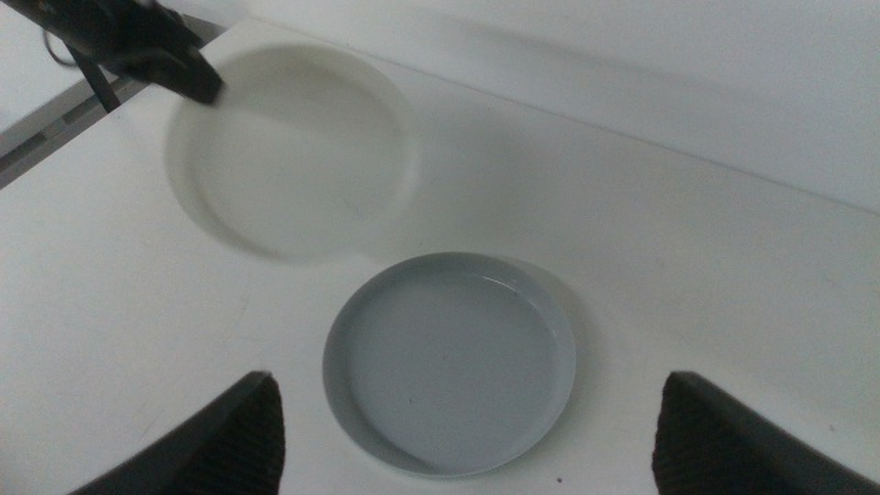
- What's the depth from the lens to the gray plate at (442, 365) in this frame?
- 469 millimeters
